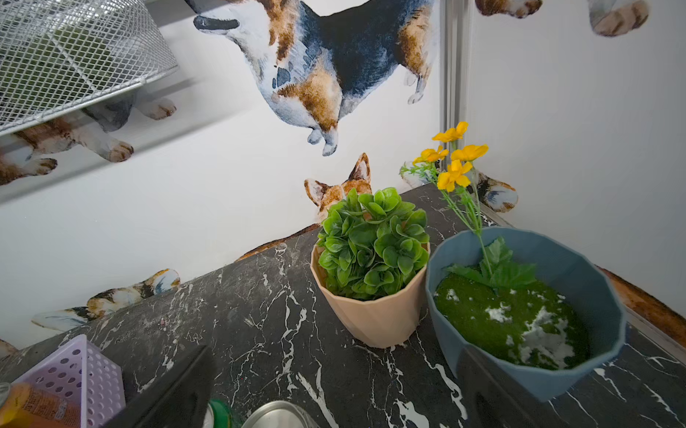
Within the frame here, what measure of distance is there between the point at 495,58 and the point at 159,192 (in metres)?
0.602

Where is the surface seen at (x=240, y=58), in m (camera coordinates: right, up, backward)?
(-0.160, 0.225, -0.380)

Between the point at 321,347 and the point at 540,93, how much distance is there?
0.440 m

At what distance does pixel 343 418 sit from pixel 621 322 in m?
0.260

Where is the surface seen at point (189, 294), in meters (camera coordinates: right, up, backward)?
(-0.309, -0.151, -0.487)

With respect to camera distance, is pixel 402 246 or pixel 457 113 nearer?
pixel 402 246

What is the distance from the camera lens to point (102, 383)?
328 millimetres

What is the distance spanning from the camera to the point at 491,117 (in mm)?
431

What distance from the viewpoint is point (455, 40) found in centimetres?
41.9

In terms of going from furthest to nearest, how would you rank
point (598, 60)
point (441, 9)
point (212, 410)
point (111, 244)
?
point (111, 244), point (441, 9), point (598, 60), point (212, 410)

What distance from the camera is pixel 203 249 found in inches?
20.59

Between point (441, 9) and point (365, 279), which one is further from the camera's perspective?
point (441, 9)

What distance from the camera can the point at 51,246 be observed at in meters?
0.437

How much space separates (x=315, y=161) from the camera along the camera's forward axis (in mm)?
495

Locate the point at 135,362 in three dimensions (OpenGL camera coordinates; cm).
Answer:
(-34.5, -23.1, -39.8)

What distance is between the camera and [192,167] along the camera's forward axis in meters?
0.438

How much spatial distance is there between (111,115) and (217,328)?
35.5 cm

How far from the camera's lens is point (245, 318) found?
0.409 meters

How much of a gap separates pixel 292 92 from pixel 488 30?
316 mm

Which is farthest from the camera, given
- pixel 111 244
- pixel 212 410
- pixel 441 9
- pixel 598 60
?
pixel 111 244

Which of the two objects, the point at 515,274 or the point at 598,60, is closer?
the point at 515,274

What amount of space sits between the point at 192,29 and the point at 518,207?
1.904 ft

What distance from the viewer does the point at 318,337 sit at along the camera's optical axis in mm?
355
